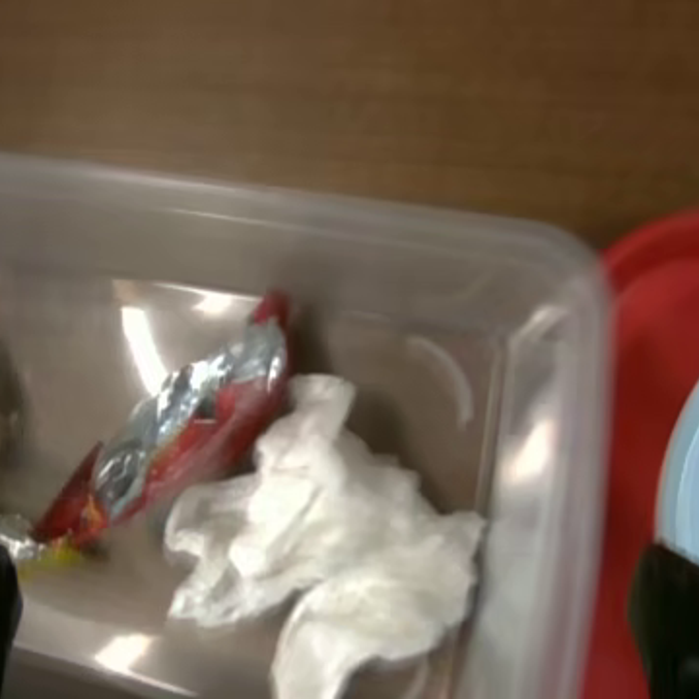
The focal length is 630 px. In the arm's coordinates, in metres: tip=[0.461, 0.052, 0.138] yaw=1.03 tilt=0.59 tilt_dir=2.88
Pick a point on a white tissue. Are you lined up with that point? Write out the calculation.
White tissue: pixel (321, 527)
Spot straight below the gripper: (388, 491)
Gap right in the image ≈ -0.021 m
Gap up in the image ≈ -0.011 m
Image right, in the arm's axes = (cos(yaw), sin(yaw)) = (cos(1.03), sin(1.03)) = (0.515, 0.857)
Image up, in the arm's axes = (-sin(yaw), cos(yaw)) = (-0.857, 0.515)
Move = gap right × image right + gap up × image up = -0.021 × (0.515, 0.857) + (-0.011) × (-0.857, 0.515) = (-0.001, -0.024) m
Target = tip + move = (0.461, 0.052) + (-0.001, -0.024) = (0.460, 0.028) m
Length of the move = √((-0.001)² + (-0.024)²) = 0.024 m
Lined up (within 0.02 m)? 0.024 ≥ 0.02, so no
